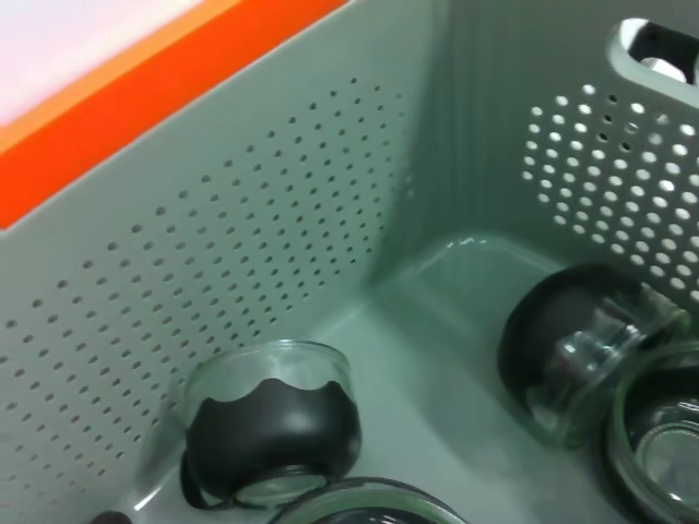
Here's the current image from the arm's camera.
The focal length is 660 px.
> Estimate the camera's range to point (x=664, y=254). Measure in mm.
Estimated at 298 millimetres.
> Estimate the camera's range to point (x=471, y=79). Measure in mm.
Estimated at 291 millimetres.
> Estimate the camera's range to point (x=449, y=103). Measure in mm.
Estimated at 301 millimetres.
